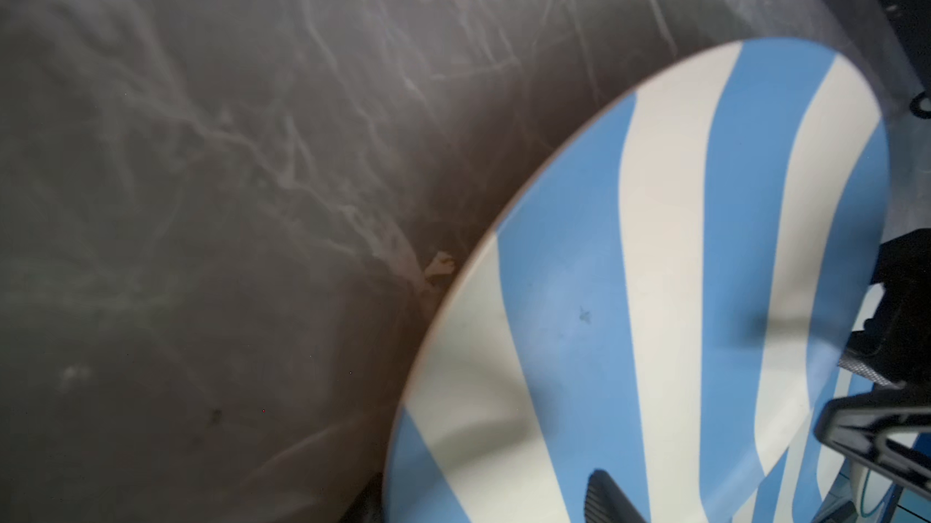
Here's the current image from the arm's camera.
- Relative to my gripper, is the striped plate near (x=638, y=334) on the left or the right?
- right
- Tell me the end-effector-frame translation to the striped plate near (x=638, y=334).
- right by 1.6 inches / up by 1.1 inches / forward by 1.0 inches
